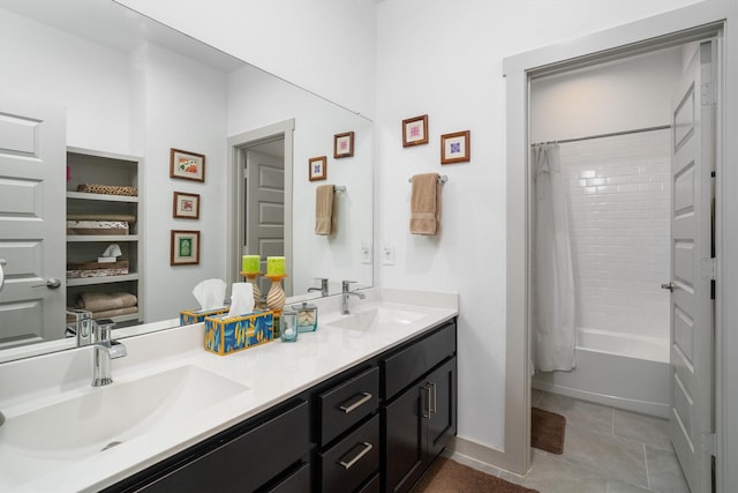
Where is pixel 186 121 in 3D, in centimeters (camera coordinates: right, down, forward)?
(-68, -47, 133)

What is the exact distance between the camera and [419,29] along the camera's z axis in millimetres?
2080

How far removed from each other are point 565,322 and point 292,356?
229 cm

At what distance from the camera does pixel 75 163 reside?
1023 millimetres

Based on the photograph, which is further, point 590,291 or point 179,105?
point 590,291

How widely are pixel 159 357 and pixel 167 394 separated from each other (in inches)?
6.3

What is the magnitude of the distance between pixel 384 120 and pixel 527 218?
1.07 metres

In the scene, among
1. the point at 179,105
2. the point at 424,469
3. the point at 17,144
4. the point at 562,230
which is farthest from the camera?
the point at 562,230

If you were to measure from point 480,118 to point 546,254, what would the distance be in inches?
54.8

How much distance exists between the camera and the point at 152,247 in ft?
4.00

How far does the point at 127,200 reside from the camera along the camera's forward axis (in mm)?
1152

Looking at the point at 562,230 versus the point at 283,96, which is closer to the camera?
the point at 283,96

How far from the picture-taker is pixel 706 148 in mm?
1436

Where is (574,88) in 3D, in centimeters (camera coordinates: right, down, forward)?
(169, -130, 292)

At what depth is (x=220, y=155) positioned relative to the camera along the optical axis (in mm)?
1431

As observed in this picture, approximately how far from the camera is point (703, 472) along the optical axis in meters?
1.45

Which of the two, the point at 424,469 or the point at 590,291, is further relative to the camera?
the point at 590,291

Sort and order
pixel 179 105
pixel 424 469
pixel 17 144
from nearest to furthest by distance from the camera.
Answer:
pixel 17 144 → pixel 179 105 → pixel 424 469

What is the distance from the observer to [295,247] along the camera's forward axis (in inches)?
70.7

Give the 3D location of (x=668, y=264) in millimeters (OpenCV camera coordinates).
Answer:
(2405, 148, 2852)

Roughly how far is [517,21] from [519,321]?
1495mm

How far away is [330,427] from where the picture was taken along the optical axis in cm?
107

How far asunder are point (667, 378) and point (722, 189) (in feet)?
5.21
